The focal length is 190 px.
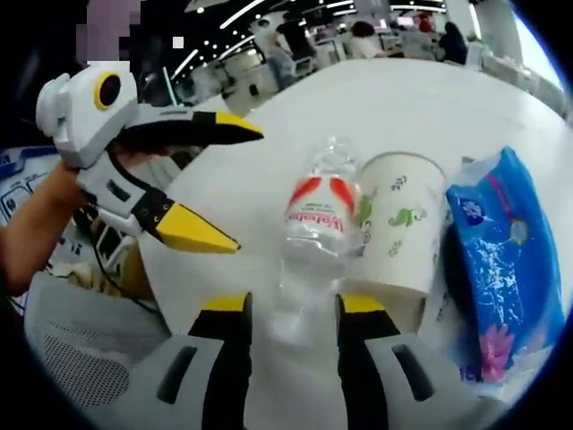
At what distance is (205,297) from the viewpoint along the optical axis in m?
0.168

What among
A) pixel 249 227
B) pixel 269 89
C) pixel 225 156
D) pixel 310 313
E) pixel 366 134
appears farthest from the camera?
pixel 269 89

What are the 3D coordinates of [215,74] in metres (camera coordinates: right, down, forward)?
(-1.898, -3.448, 3.622)

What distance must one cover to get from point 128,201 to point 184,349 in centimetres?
9.1

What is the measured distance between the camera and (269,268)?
0.548ft

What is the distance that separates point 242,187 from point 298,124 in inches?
6.84

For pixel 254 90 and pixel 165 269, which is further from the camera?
pixel 254 90

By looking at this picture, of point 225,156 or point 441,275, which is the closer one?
point 441,275

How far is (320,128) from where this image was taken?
30.2cm

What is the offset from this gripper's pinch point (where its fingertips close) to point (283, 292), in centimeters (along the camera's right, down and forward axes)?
(-1.7, 1.2, 1.9)

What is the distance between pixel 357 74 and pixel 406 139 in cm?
46.8

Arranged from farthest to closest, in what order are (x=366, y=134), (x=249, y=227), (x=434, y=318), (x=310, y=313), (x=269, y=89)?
1. (x=269, y=89)
2. (x=366, y=134)
3. (x=249, y=227)
4. (x=310, y=313)
5. (x=434, y=318)

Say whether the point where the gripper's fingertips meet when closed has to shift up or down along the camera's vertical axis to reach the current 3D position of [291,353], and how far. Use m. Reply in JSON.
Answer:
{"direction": "down", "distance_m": 0.049}

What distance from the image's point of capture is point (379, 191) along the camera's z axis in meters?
0.104

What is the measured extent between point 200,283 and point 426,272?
207 millimetres

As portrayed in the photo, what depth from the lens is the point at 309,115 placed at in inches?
14.07

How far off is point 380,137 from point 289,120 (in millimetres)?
212

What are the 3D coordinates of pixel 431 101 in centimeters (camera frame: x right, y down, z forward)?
(28.1, -21.9, 25.3)

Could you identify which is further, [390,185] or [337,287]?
[337,287]

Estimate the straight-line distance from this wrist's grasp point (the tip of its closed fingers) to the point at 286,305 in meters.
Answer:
0.027

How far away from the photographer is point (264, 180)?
25.8 centimetres

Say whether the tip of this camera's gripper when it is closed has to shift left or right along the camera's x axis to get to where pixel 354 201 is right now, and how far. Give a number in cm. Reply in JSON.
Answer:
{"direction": "right", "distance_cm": 3.3}

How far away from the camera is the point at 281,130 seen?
13.82 inches

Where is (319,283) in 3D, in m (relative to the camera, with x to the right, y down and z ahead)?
(0.022, 0.056, 0.140)

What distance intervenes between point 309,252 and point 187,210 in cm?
7.9

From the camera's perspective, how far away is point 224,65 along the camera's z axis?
3533mm

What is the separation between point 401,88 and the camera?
0.327 metres
